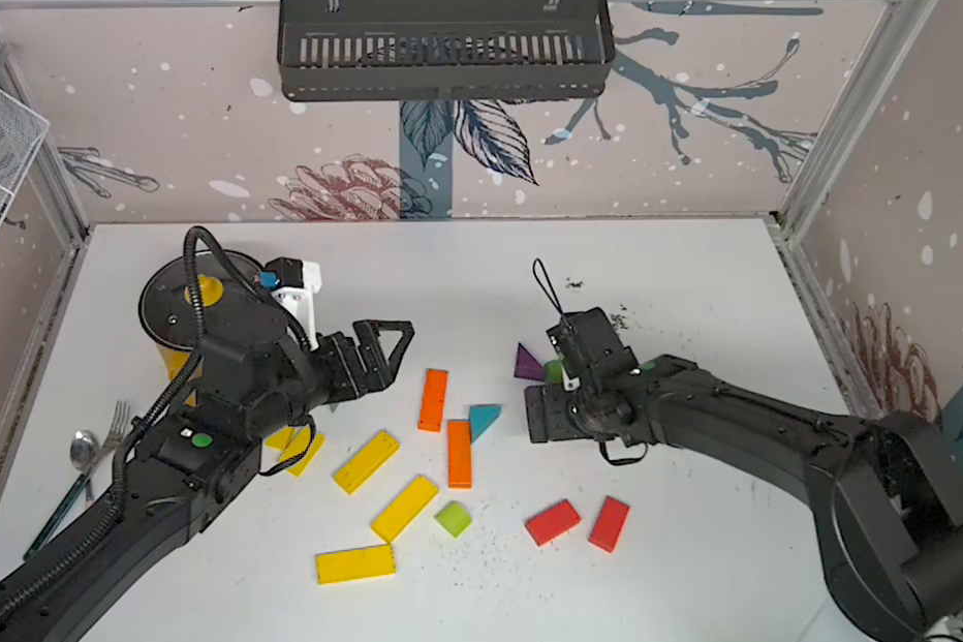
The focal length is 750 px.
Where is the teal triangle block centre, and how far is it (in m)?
(483, 415), 1.001 m
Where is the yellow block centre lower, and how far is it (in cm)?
(418, 491), 93.4 cm
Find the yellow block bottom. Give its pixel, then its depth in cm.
(370, 561), 87.2 cm
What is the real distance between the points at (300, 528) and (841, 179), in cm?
96.2
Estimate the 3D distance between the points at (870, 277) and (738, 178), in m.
0.24
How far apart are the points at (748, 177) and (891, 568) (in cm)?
87.0
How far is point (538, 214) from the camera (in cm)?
126.0
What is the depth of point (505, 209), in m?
1.26
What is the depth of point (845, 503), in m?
0.47
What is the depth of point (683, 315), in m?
1.11
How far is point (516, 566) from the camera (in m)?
0.88
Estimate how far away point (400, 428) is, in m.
0.99
